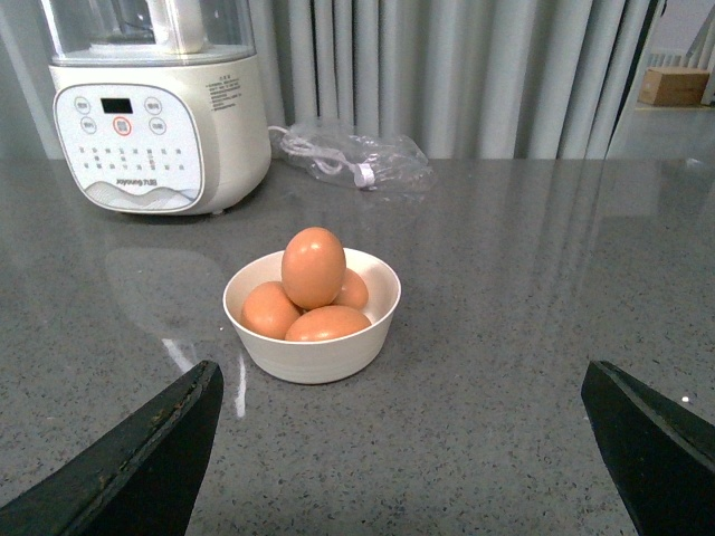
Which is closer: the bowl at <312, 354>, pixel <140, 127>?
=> bowl at <312, 354>
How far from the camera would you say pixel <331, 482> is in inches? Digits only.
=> 9.0
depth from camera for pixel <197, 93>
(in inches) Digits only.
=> 16.9
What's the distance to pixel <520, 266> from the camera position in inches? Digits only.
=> 16.4
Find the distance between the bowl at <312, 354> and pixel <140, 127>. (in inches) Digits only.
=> 12.5
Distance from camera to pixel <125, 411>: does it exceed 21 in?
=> Nope
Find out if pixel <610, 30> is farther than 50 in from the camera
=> Nope
